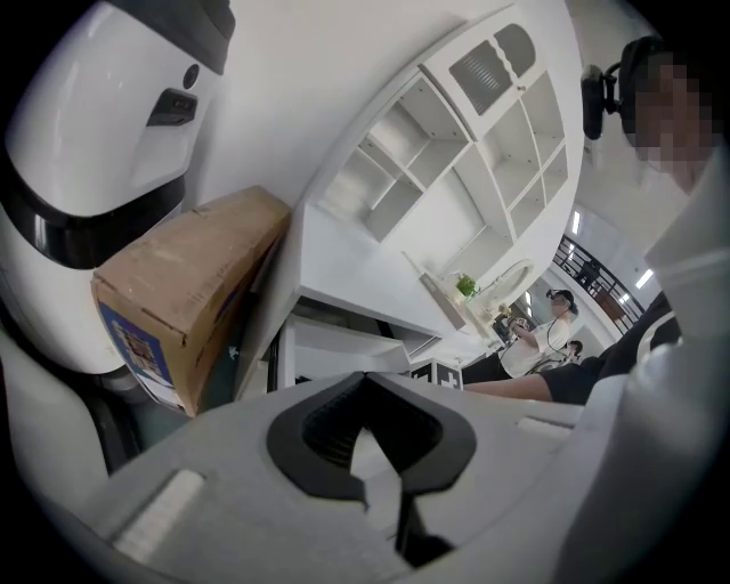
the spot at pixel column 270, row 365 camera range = 26 cm.
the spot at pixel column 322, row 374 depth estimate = 35 cm.
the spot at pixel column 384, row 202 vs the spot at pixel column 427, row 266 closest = The spot at pixel column 384, row 202.
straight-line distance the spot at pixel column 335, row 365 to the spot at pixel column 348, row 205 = 66 cm.
